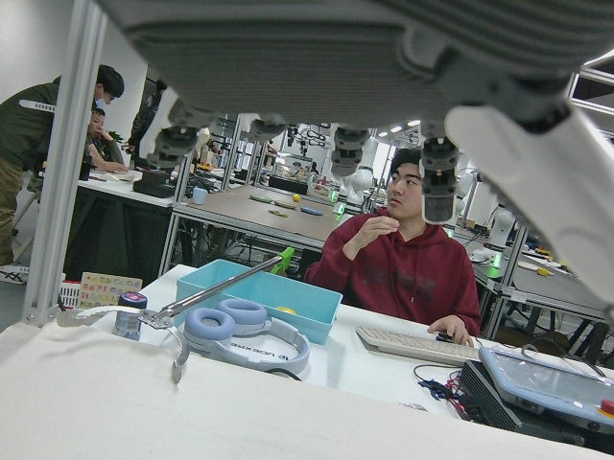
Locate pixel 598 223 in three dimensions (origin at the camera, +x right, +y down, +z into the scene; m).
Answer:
(0.056, -0.001, 0.085)

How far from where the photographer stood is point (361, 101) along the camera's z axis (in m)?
0.097

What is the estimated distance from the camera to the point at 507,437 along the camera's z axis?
619 mm

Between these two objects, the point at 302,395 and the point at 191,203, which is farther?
the point at 191,203

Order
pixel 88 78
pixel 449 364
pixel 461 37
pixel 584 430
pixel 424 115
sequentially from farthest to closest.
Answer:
1. pixel 449 364
2. pixel 584 430
3. pixel 88 78
4. pixel 424 115
5. pixel 461 37

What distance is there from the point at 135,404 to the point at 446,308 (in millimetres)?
1188

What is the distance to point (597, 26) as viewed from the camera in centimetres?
7.1

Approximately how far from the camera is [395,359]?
101.4cm

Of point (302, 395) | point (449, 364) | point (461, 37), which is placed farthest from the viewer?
point (449, 364)

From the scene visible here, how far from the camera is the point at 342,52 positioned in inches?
3.29

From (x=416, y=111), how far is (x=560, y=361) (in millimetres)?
1418

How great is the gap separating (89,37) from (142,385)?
42.0cm

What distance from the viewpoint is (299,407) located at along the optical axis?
56.6cm

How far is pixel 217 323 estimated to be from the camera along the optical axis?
73.4cm

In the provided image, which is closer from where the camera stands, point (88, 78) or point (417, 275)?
point (88, 78)

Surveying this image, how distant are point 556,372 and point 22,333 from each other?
943 mm

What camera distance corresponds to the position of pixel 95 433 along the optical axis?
17.05 inches

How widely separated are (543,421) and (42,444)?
73.5 centimetres

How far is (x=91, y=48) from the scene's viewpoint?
0.531m

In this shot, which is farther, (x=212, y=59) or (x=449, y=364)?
(x=449, y=364)

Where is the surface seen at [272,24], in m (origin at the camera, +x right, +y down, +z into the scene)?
(-0.006, -0.036, 0.079)

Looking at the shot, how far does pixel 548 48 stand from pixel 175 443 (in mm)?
482

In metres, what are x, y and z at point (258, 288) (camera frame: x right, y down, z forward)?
(-0.119, 0.145, 1.057)
